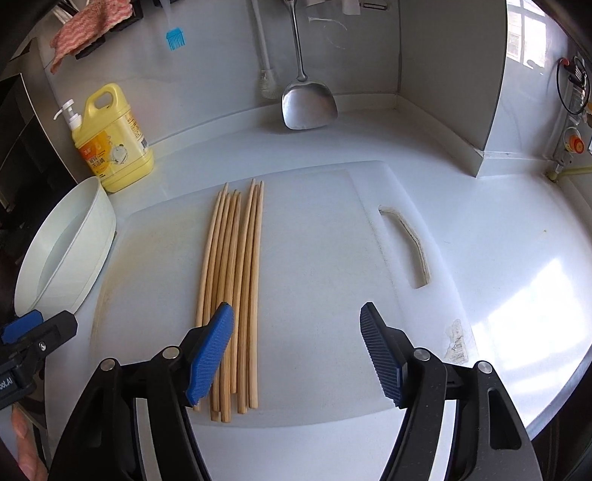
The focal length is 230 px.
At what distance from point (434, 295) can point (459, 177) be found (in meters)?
0.214

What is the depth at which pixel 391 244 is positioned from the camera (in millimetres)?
206

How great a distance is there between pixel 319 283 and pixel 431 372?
0.134m

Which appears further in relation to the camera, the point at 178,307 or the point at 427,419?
the point at 178,307

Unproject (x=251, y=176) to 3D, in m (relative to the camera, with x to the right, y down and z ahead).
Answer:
(-0.063, -0.091, 0.315)

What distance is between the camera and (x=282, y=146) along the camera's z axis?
0.357m

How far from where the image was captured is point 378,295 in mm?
177

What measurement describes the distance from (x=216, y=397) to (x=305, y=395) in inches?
2.61

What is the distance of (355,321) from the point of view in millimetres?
166

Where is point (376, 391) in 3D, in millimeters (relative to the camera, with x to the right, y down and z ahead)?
(57, 105, 131)

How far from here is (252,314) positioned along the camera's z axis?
175 millimetres

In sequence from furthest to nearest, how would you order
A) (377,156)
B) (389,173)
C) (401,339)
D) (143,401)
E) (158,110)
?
(158,110)
(377,156)
(389,173)
(143,401)
(401,339)

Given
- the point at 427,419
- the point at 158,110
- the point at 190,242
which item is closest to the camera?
the point at 427,419

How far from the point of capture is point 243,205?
0.852 ft

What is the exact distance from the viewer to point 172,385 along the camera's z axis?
0.183 feet

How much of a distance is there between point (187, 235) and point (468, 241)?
12.52 inches

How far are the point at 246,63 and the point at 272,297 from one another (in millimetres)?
418

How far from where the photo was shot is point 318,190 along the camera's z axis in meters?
0.262

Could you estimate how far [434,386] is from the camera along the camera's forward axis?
0.173 feet

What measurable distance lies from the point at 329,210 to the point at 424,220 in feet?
0.357

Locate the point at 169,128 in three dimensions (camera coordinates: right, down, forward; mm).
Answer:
(-269, -244, 401)

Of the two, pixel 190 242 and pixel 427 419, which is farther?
pixel 190 242

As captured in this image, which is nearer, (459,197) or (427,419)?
(427,419)
